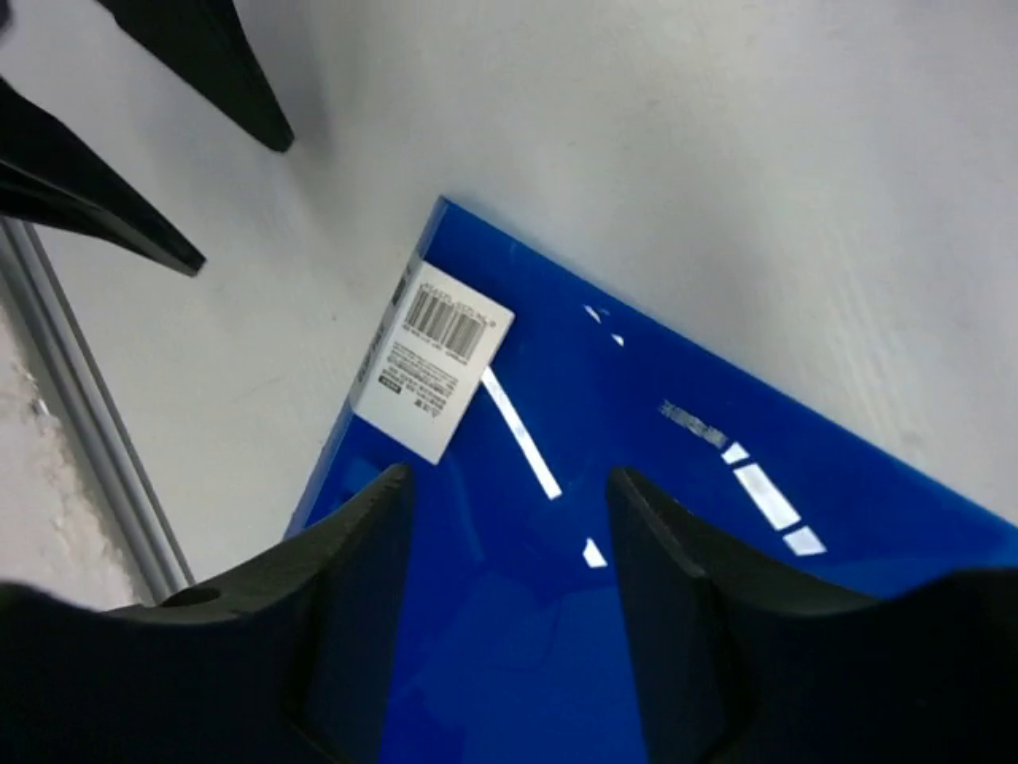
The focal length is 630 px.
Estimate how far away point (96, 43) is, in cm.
28.0
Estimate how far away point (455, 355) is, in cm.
25.0
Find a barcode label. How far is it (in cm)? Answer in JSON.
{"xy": [447, 322], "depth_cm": 24.9}
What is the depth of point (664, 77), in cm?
20.9
